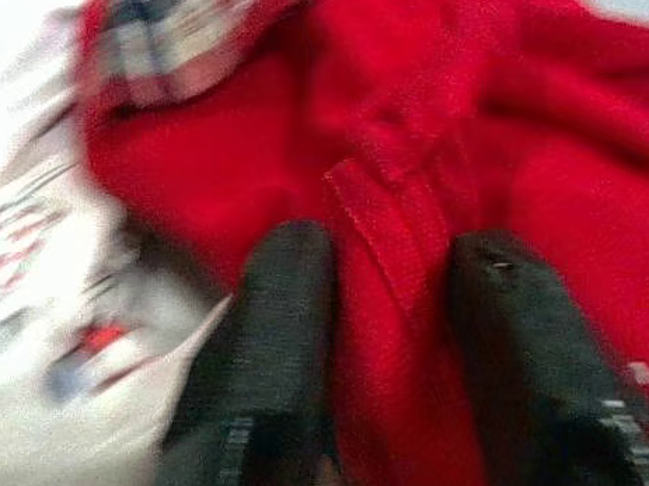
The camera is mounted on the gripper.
What's the spatial distance between pixel x=609, y=247 and the red cloth seen at x=400, y=193? Give it in centimetres. About 4 cm apart.
So how far away from us is pixel x=112, y=324 in this picture? Give it in centimetres. Maybe 15 cm.
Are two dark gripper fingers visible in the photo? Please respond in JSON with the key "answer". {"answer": "yes"}
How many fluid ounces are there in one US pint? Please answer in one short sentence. One US pint contains 16 US fluid ounces.
Need depth of the red cloth seen at x=400, y=193 from the camera. Give it in centimetres. Looks like 10 cm.
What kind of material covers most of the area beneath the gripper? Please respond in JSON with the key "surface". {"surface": "fabric"}
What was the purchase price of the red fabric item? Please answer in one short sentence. The price cannot be determined from the photo.
